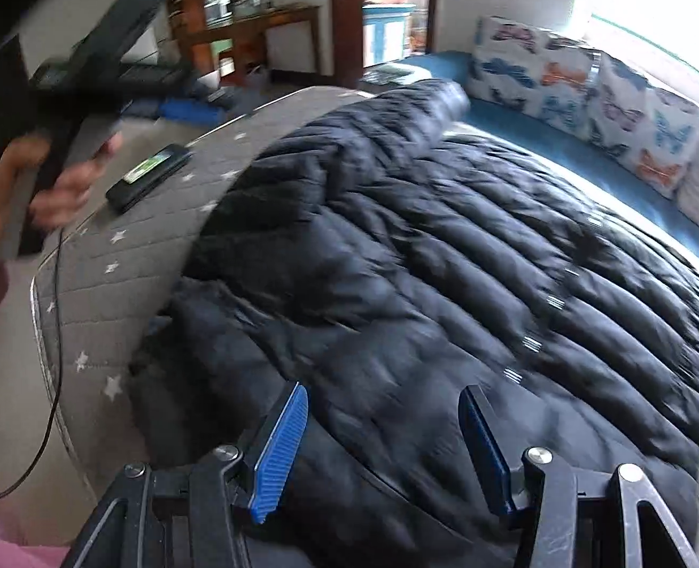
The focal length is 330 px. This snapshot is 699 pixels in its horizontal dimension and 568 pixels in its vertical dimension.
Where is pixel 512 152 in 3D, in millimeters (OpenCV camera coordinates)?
(201, -169, 353)

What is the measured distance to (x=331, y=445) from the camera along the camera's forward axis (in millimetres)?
165

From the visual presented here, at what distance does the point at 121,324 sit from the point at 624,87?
1.53 metres

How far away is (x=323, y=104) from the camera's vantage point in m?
0.50

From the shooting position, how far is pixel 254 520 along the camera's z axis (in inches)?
2.36

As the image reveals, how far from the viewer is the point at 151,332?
0.773 feet

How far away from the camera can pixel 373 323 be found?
0.21 m

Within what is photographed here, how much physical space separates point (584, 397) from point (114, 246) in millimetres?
486

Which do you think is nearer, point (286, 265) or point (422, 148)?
point (286, 265)

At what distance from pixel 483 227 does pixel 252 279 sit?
192 mm

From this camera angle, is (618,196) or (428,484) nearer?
(428,484)

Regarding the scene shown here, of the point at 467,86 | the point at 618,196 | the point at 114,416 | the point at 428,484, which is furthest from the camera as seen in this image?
the point at 467,86

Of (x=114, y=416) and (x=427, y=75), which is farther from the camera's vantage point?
(x=427, y=75)

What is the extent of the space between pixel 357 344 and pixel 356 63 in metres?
2.21

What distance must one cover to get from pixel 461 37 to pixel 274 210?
1.52m

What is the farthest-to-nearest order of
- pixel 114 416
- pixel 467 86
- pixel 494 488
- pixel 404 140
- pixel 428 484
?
pixel 467 86
pixel 404 140
pixel 114 416
pixel 428 484
pixel 494 488

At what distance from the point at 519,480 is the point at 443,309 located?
0.16 meters

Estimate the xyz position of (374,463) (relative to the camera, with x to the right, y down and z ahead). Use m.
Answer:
(0.012, 0.095, 0.156)

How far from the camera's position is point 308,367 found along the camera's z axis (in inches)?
7.68

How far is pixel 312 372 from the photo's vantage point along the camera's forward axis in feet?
0.63

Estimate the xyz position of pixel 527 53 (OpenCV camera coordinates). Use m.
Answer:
(0.673, -0.939, 0.921)

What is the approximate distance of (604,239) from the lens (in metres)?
0.24

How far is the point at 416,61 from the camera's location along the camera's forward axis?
39.57 inches
